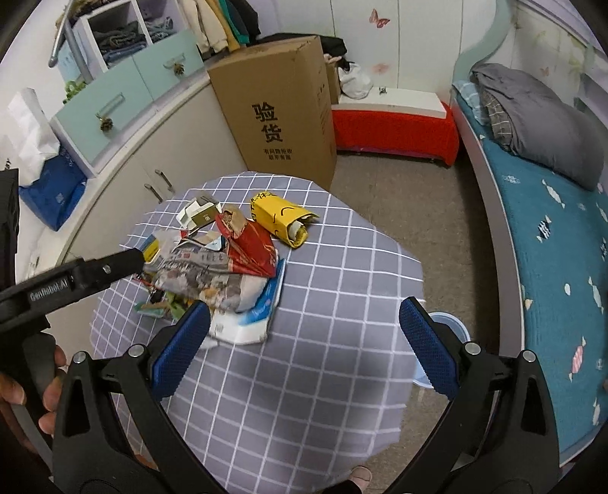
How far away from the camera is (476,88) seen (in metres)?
0.897

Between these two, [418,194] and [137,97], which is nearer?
[137,97]

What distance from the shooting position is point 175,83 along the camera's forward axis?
74.6 centimetres

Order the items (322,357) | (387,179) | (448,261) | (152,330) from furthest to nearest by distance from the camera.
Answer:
(387,179) → (448,261) → (152,330) → (322,357)

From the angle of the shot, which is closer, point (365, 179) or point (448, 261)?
point (448, 261)

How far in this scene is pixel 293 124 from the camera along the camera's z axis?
0.963 meters

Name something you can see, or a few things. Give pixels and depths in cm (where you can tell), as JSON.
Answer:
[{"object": "trash", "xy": [224, 266], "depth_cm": 27.8}, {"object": "white-and-blue pack", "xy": [251, 319], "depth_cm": 25.9}, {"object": "red bench", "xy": [391, 125], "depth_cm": 116.8}, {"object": "grey quilt", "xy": [540, 125]}, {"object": "tall carton", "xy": [281, 102], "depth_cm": 87.1}, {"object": "bed", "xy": [547, 243]}]

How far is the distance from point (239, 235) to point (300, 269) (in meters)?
0.110

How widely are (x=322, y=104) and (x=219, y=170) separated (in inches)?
23.04

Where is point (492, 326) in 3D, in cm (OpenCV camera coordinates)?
(83.6, 41.6, 73.9)

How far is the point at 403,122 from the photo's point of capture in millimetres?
1129

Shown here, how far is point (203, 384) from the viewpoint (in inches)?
9.38

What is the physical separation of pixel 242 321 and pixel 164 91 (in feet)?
3.198

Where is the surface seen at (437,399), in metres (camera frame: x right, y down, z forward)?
(0.522, 0.658, 0.642)

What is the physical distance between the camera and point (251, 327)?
0.817 ft

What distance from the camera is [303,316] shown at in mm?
275

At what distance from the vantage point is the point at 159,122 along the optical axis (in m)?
0.657

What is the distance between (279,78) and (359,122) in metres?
0.605
